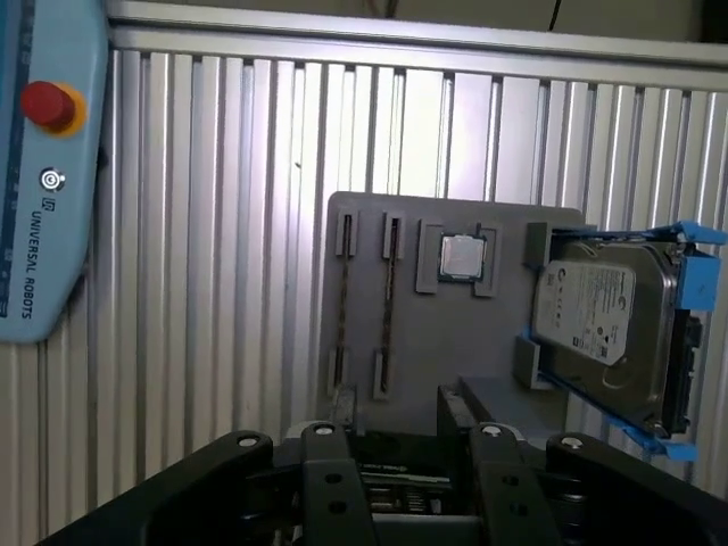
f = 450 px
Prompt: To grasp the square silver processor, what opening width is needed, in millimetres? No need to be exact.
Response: 34 mm

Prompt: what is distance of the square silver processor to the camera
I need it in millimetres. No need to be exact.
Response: 350 mm

